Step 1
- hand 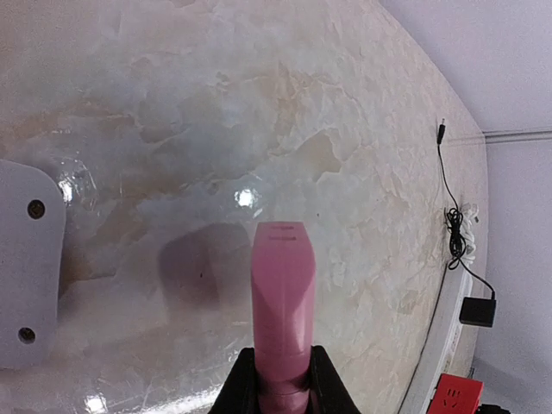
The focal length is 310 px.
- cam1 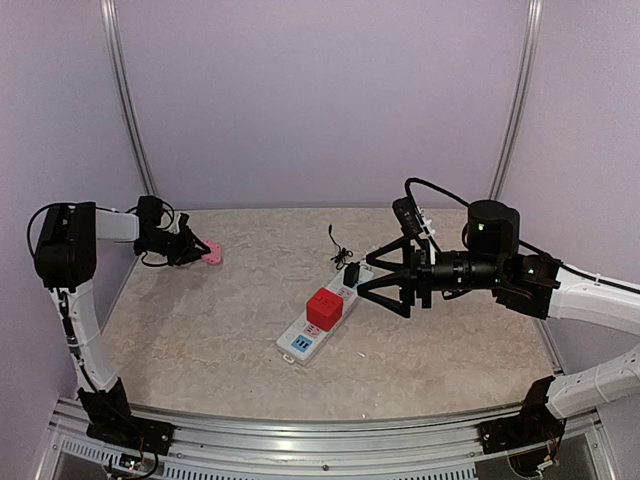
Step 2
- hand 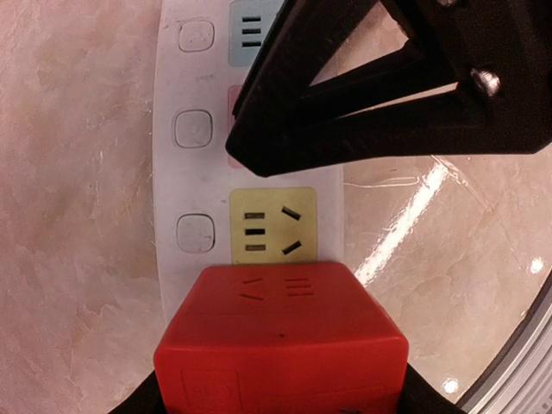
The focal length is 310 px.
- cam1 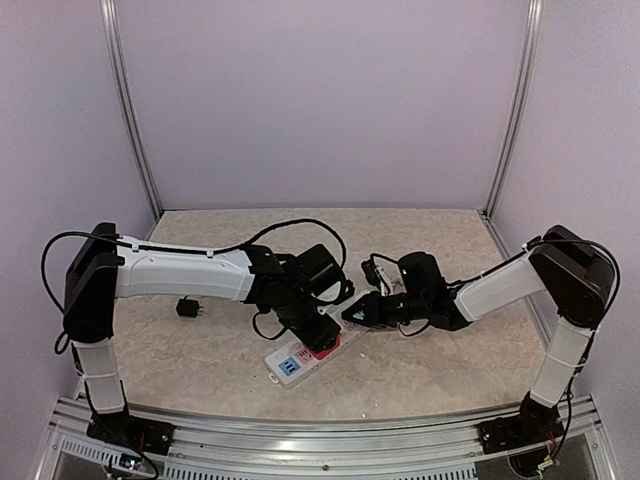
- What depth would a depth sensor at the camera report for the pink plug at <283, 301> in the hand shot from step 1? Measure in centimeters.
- 7.0 cm
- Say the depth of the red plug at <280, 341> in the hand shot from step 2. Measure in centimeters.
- 6.2 cm
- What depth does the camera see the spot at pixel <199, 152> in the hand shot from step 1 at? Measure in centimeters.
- 12.9 cm
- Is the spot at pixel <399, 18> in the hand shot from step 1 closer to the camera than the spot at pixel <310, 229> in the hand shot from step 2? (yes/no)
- no
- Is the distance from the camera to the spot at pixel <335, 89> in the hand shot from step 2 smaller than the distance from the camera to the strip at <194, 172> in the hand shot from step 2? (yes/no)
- yes
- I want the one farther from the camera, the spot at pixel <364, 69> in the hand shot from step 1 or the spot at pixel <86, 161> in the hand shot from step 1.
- the spot at pixel <364, 69> in the hand shot from step 1
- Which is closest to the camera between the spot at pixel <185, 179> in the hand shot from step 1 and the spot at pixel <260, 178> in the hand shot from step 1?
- the spot at pixel <185, 179> in the hand shot from step 1
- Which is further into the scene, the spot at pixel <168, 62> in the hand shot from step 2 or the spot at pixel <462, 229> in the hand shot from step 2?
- the spot at pixel <462, 229> in the hand shot from step 2
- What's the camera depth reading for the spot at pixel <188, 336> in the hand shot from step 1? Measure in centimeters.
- 12.4 cm
